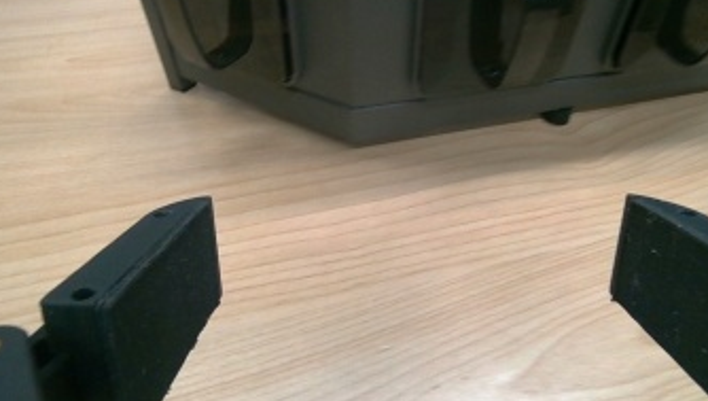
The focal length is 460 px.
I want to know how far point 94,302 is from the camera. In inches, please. 2.4 inches
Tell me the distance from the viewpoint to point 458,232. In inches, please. 8.9 inches
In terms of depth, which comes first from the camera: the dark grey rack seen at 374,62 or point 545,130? the dark grey rack seen at 374,62
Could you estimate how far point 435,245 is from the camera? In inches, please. 8.6 inches
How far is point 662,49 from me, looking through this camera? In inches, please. 9.9 inches
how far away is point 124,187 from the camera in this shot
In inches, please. 9.8 inches
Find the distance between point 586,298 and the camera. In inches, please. 7.8 inches
